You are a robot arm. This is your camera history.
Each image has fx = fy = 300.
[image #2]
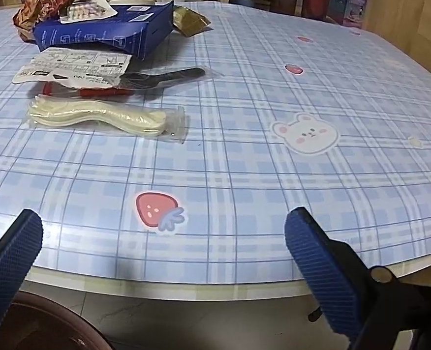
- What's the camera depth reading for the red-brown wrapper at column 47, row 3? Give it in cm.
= 30.3
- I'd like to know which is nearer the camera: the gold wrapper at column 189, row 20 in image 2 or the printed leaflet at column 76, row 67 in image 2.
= printed leaflet
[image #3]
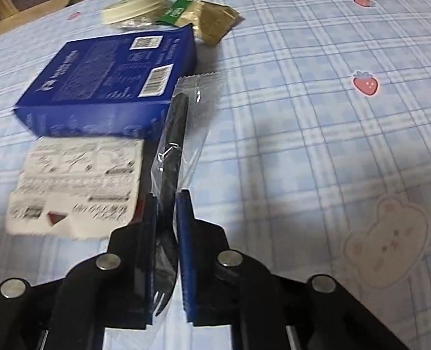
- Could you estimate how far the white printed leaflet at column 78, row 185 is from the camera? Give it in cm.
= 20.5
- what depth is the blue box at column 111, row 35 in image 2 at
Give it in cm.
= 26.8
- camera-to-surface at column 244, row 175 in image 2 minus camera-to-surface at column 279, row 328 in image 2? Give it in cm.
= -38.9
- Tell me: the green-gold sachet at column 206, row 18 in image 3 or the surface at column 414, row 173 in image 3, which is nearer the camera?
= surface at column 414, row 173 in image 3
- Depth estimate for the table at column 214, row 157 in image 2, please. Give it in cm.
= 21.8
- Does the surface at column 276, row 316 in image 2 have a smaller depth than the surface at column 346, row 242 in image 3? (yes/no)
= no
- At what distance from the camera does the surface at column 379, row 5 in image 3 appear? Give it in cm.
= 30.1
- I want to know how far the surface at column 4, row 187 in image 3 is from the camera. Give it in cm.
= 24.3
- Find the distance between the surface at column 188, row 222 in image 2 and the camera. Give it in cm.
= 17.7
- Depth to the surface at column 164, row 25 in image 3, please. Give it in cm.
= 32.2
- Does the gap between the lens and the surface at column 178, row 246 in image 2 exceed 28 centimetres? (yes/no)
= no
